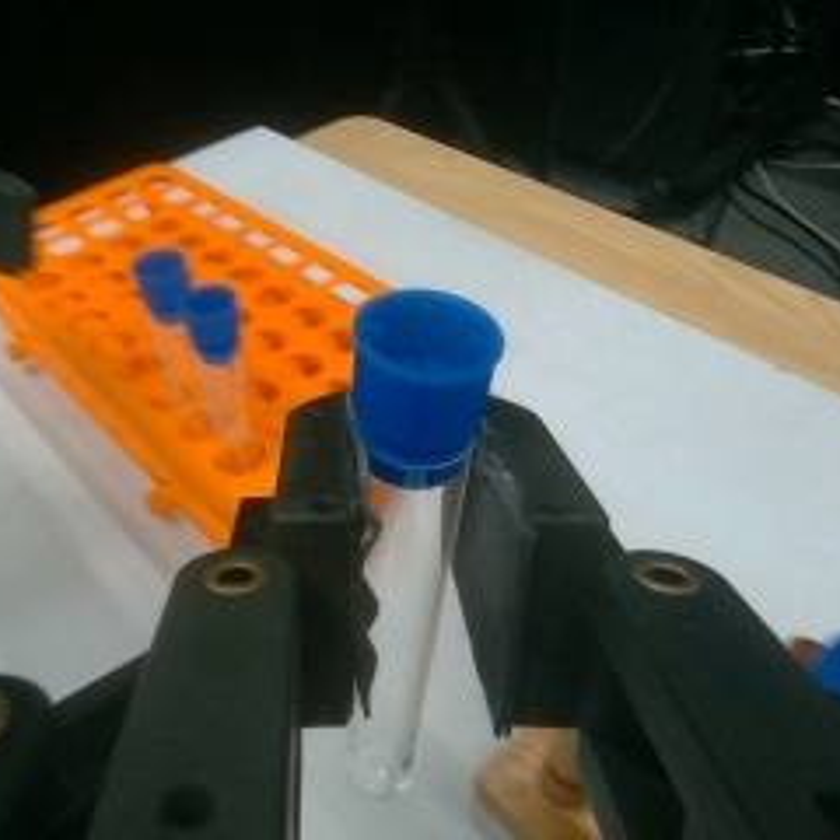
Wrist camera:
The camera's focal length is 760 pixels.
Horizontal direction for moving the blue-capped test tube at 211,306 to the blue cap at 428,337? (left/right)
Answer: Right
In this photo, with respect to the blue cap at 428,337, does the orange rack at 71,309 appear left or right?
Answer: Left
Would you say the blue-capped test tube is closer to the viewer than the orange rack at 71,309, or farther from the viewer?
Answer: Closer
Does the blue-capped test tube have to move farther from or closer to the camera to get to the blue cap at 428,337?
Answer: Closer
